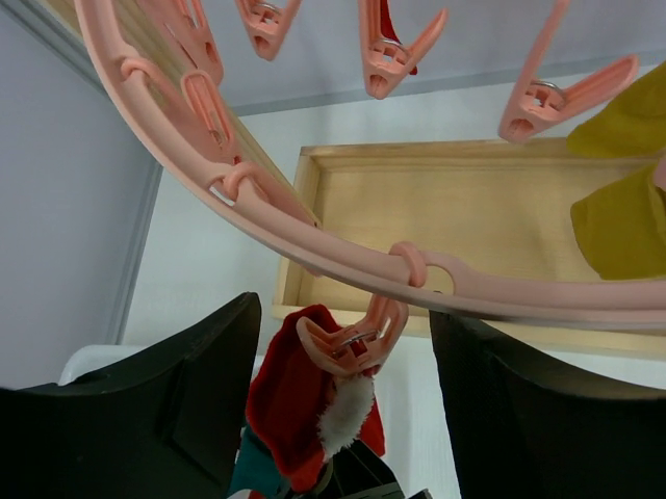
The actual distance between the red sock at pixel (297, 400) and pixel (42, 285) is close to 565 millimetres.
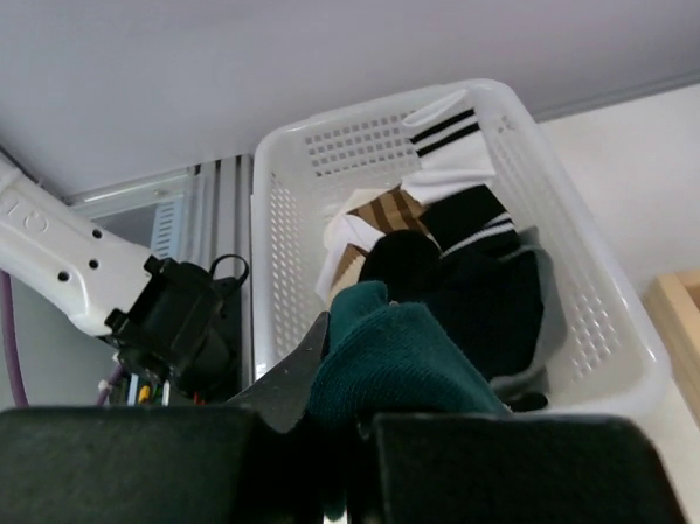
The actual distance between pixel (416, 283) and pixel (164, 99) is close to 384 millimetres.
